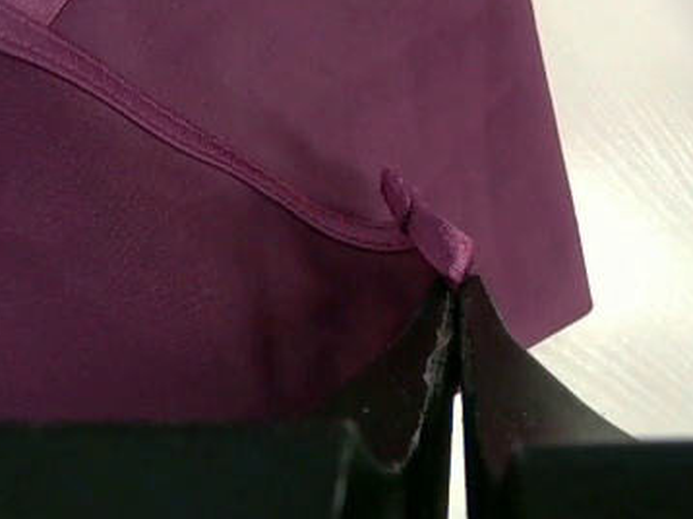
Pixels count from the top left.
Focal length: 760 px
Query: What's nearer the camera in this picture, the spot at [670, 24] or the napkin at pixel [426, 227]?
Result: napkin at pixel [426, 227]
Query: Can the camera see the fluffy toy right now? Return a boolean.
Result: false
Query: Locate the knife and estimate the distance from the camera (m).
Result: not in frame
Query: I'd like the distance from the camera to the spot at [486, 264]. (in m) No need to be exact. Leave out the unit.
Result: 0.19
